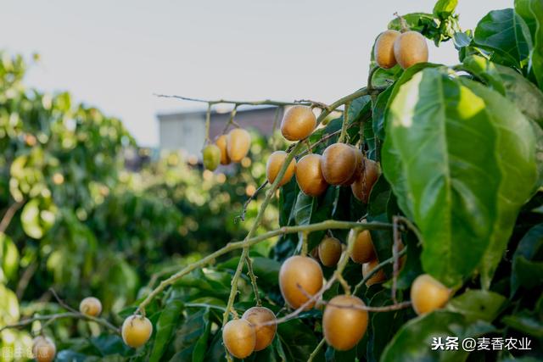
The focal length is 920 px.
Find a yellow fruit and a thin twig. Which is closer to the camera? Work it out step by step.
Yellow fruit: pixel (344, 322), depth ≈ 40.5 cm
Thin twig: pixel (249, 202), depth ≈ 49.9 cm
Depths: 40.5 < 49.9
Answer: yellow fruit
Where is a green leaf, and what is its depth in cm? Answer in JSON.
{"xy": [457, 169], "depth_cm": 36.7}
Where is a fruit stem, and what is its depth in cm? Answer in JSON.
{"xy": [377, 270], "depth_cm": 44.4}
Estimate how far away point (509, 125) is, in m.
0.376
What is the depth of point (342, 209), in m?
0.528
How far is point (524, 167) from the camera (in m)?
0.378
